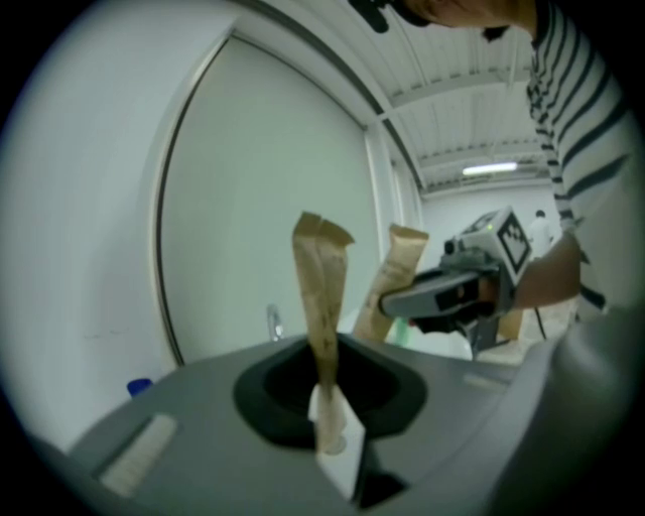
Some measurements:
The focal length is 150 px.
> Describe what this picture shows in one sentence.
A fisheye view from a gripper shows two narrow brown paper packets, one close to the camera and one by another hand-held gripper, in a white room with a person standing at the right.
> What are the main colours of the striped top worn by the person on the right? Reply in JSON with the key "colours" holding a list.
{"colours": ["black", "white"]}
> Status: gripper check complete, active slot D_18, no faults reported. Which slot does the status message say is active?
D_18
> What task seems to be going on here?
Handling paper packets with grippers
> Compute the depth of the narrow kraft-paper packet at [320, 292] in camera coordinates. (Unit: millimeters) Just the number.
86
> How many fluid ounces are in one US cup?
8 fluid ounces
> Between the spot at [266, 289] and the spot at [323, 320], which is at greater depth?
spot at [266, 289]
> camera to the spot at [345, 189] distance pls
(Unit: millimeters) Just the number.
1009
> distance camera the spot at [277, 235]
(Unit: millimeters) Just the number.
593
